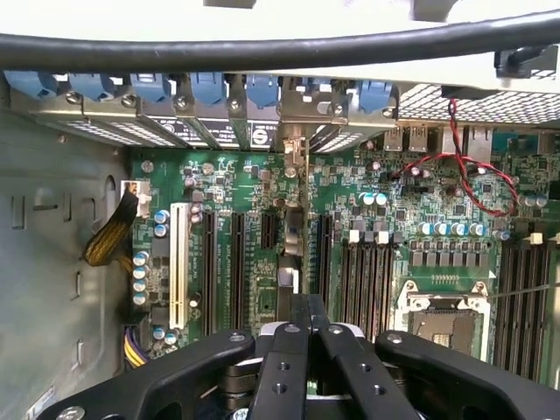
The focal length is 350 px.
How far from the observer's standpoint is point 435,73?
96 millimetres

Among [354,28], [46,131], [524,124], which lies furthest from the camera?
[524,124]

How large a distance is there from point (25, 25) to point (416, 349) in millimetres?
135

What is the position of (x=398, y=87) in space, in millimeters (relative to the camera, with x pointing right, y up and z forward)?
(47, 50, 135)

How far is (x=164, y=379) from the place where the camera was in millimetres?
82

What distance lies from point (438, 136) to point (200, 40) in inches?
7.50

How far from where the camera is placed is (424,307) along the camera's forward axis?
25.9cm

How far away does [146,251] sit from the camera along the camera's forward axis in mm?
244

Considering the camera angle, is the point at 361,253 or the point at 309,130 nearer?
the point at 309,130

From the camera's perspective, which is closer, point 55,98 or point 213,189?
point 55,98

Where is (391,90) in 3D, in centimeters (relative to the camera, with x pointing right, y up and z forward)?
(4.4, 4.9, 13.5)

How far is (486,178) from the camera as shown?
258 millimetres

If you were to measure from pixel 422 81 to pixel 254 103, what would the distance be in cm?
6.1

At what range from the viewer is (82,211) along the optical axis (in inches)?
7.52

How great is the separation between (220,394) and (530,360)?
0.283 m

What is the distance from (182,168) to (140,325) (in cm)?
11.0

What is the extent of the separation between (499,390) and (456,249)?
203mm

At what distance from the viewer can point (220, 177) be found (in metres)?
0.246

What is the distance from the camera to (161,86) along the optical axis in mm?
120

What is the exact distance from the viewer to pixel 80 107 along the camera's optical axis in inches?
5.12

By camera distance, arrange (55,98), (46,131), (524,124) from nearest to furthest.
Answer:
(55,98) → (46,131) → (524,124)

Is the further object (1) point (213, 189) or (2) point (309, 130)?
(1) point (213, 189)

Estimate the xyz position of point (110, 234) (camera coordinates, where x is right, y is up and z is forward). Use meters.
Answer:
(-0.087, -0.010, 0.176)
